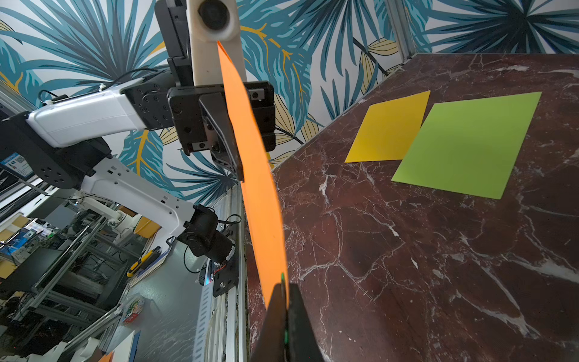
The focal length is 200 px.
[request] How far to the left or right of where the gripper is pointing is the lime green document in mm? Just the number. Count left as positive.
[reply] -295
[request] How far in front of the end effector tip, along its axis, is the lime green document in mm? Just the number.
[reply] 262
